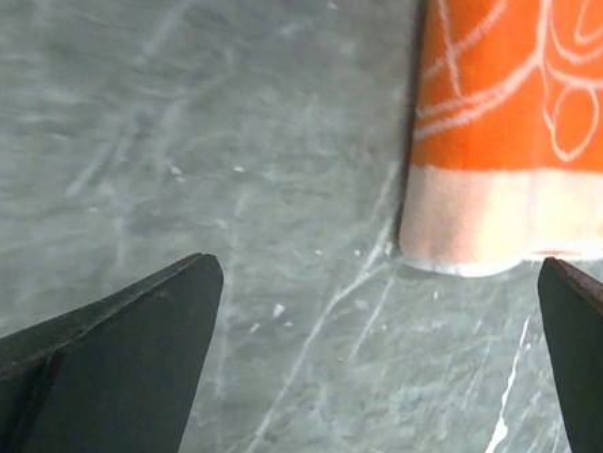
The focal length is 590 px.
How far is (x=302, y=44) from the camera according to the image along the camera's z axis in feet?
0.846

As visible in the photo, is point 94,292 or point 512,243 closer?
point 94,292

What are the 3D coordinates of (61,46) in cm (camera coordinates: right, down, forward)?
(-8.2, -6.3, 21.7)

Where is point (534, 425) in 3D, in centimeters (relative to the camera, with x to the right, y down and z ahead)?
(17.2, 14.7, 41.6)

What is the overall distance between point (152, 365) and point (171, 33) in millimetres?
154

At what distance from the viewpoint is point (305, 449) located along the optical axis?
1.034ft

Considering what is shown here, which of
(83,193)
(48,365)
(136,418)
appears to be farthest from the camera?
(83,193)

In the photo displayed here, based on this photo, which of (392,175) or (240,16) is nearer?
(240,16)

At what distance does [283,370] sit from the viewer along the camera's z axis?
0.296 metres

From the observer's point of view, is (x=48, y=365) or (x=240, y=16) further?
(x=240, y=16)

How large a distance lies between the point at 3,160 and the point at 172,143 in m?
0.057

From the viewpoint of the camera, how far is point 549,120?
0.309 meters

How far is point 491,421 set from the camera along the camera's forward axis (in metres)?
0.389

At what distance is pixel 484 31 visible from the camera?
0.251 meters

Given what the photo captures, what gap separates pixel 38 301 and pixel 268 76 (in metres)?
0.125

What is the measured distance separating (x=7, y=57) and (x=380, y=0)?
0.155 meters

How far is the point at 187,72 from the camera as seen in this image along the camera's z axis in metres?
0.239

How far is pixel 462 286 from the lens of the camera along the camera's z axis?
0.344 metres

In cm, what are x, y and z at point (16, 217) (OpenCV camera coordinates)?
(-9.9, -0.4, 22.5)

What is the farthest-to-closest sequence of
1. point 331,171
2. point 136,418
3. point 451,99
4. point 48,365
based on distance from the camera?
point 331,171 > point 451,99 > point 136,418 > point 48,365

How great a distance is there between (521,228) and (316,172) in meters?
0.104

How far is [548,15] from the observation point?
27.4 cm

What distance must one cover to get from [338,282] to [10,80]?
0.164 m
